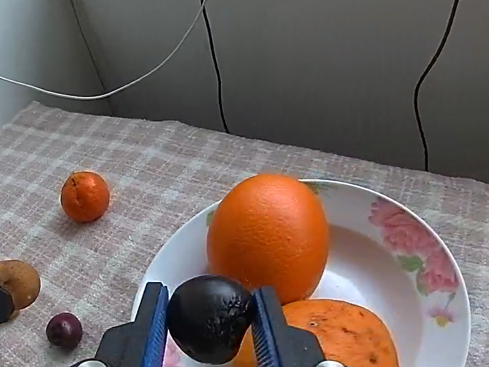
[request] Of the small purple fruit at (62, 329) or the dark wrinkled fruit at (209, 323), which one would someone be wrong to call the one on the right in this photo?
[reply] the small purple fruit
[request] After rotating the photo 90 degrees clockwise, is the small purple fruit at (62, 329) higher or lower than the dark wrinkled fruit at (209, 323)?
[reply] higher
